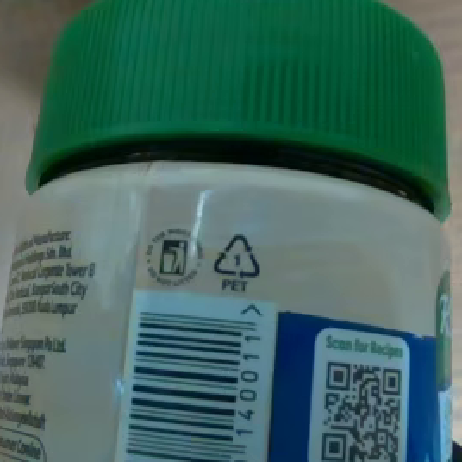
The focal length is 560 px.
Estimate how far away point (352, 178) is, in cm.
6.3
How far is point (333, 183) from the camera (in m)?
0.060
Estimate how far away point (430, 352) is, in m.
0.063
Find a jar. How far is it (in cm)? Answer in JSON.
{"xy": [219, 419], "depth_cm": 5.5}
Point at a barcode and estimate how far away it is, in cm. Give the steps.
Location: (200, 345)
Opposite edges: (121, 432), (265, 444)
Apparent span = sqrt((265 - 121)**2 + (444 - 432)**2) = 144 px
Actual span ~ 1.4 cm
Distance from the camera = focal length * actual span / apparent span = 560 * 1.4 / 144 = 5.4 cm
